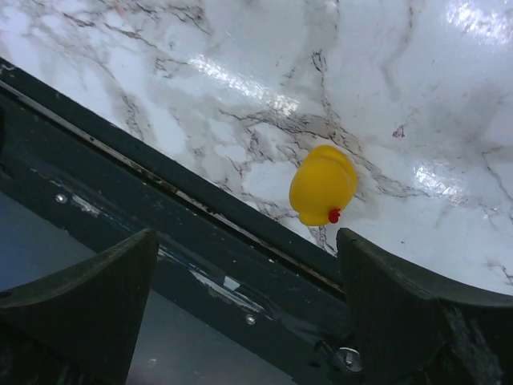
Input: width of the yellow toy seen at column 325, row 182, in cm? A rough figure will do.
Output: The yellow toy seen at column 325, row 182: about 4 centimeters.
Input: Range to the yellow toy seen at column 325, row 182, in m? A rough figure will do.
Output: It's 0.18 meters away.
